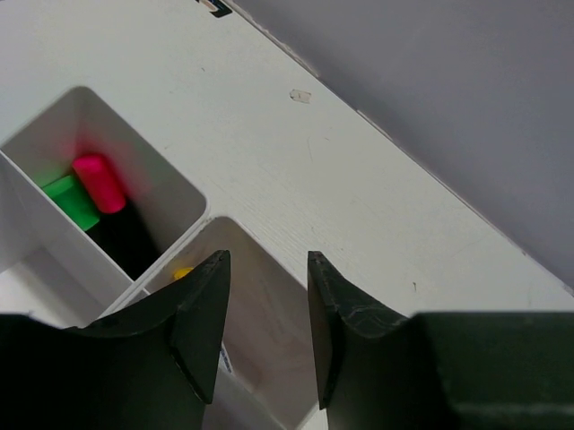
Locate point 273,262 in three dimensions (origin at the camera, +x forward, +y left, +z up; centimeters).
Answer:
(17.2, 0.3, -2.2)

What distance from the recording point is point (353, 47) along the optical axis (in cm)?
46.7

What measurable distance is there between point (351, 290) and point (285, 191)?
0.896 feet

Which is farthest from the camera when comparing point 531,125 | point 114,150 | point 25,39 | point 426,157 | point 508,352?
point 426,157

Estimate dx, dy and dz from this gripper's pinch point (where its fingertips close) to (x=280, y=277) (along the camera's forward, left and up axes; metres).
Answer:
(0.026, -0.005, -0.013)

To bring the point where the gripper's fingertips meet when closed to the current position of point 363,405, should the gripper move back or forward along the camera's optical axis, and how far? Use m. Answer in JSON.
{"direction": "back", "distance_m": 0.093}

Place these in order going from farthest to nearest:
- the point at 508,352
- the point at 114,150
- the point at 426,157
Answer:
1. the point at 426,157
2. the point at 114,150
3. the point at 508,352

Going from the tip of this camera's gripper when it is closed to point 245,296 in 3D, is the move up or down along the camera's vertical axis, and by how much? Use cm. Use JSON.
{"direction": "down", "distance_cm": 2.9}

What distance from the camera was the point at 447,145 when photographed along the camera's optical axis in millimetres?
476

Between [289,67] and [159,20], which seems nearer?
[159,20]

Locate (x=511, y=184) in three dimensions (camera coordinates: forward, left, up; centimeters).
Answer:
(45.8, -30.4, 4.5)

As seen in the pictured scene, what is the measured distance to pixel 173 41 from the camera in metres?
0.410

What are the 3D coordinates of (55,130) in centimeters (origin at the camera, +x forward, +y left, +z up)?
(18.4, 11.9, 4.7)

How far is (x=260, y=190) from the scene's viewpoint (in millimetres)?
354

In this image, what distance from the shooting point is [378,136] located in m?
0.468

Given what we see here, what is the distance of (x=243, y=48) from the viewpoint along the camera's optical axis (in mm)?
452

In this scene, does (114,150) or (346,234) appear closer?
(114,150)

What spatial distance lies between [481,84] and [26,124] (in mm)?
446

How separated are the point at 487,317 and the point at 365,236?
1.147ft

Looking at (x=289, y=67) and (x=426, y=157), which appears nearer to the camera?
(x=289, y=67)

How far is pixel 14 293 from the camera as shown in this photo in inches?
9.21

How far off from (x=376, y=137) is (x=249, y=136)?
0.180m

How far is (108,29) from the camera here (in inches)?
15.02

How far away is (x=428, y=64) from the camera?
1.402ft

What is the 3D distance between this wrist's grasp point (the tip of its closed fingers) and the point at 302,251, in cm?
19.2

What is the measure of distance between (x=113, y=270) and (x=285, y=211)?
209 millimetres

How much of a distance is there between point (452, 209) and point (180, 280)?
43.1 centimetres
